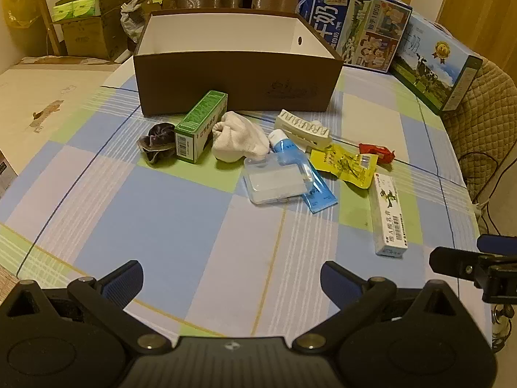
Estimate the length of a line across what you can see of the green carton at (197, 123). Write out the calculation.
Actual span ≈ 4.3 cm
Edges: (185, 116), (211, 131)
Span in pixels = √((211 − 185)² + (131 − 116)²) = 30 px
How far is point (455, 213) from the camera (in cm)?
36.9
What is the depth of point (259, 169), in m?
0.377
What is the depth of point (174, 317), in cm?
25.6
